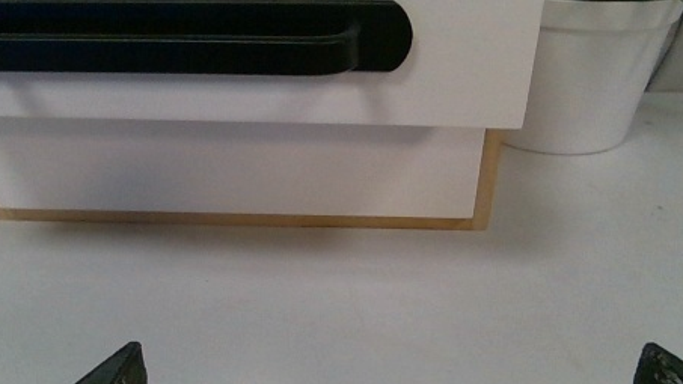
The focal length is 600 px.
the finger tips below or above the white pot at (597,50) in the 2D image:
below
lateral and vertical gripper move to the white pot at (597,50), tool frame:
right 19.8 centimetres and down 4.6 centimetres
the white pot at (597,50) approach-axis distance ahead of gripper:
39.1 centimetres
